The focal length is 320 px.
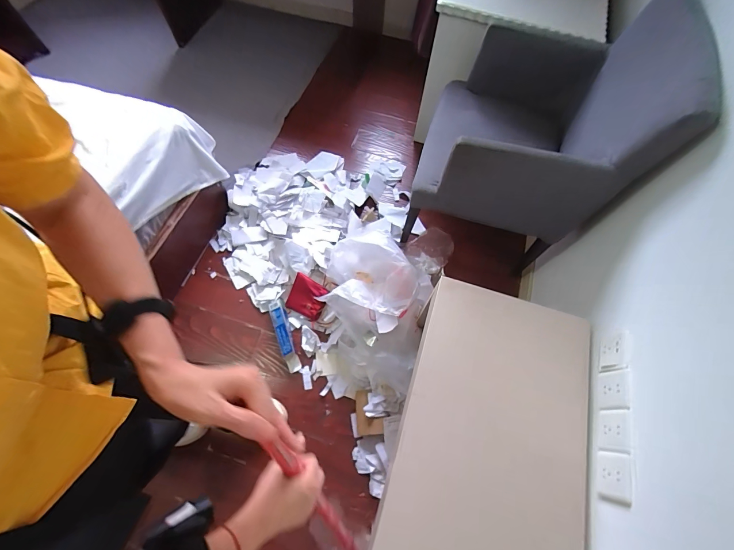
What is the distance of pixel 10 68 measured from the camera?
0.260 m

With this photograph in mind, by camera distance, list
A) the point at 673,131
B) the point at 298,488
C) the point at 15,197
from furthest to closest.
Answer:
the point at 673,131
the point at 298,488
the point at 15,197

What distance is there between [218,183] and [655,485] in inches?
84.81

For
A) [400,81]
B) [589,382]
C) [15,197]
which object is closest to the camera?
[15,197]

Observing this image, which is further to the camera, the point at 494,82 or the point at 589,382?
the point at 494,82

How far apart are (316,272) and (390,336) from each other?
40.9cm

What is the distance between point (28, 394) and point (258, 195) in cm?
137.4

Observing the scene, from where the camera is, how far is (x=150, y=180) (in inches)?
44.72

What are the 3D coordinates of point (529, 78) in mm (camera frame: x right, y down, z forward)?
(592, -716, 1174)

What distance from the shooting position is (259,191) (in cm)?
155.1

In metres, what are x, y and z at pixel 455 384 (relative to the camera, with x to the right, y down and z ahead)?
(0.252, 0.313, 0.921)

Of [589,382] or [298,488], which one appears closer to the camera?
[298,488]

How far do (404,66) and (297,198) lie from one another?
1264 millimetres

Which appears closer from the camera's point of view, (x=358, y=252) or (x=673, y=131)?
(x=673, y=131)

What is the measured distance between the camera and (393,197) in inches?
64.20

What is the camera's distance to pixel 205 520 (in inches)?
14.08

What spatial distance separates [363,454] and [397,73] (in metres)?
2.140

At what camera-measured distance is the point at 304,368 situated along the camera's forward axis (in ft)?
4.035

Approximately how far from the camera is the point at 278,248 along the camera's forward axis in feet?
4.571

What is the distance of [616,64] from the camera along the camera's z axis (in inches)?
37.37

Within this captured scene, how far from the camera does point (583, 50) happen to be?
1008 mm

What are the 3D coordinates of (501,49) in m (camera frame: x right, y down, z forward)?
(0.499, -0.839, 1.197)

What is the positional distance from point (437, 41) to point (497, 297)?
1192 mm
